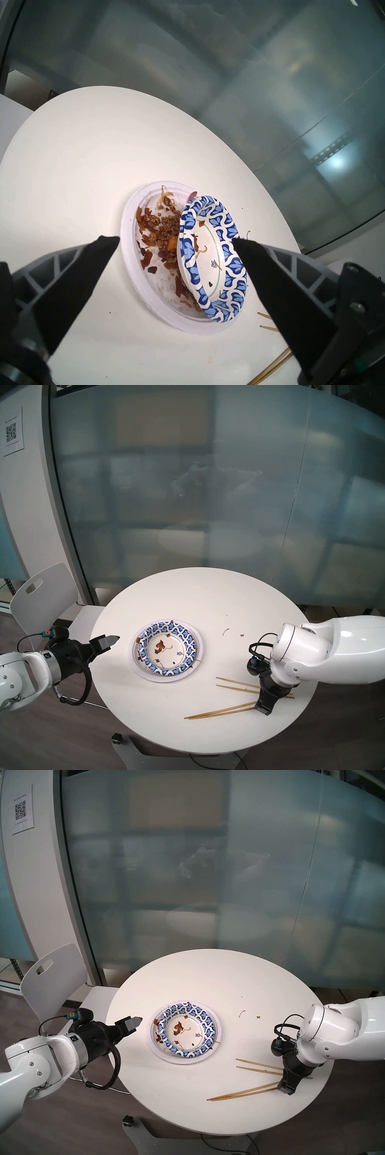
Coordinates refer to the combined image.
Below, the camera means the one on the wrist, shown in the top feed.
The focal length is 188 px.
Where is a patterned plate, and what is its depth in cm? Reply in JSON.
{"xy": [212, 257], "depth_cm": 32.7}
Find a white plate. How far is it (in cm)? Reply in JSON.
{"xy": [128, 241], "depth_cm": 23.7}
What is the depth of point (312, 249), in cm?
170.8
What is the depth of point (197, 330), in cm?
21.9
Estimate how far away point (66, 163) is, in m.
0.268
